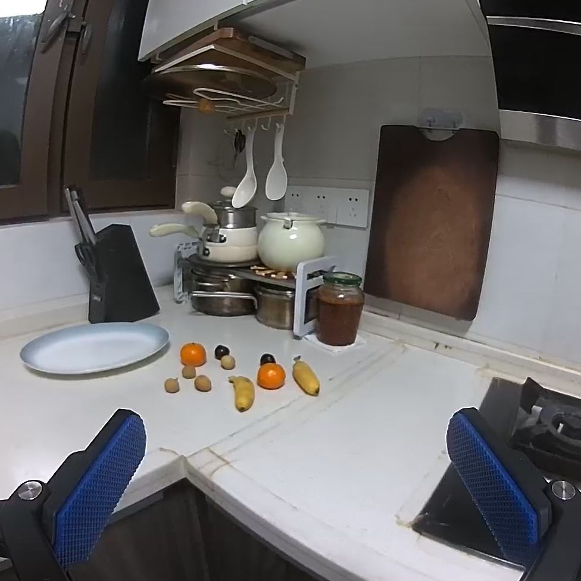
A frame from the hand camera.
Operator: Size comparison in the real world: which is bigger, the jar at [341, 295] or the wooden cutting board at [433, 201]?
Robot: wooden cutting board
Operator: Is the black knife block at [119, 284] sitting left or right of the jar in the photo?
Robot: left
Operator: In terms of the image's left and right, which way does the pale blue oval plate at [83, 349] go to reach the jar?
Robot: right
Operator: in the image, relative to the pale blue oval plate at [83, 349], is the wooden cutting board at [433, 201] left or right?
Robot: right
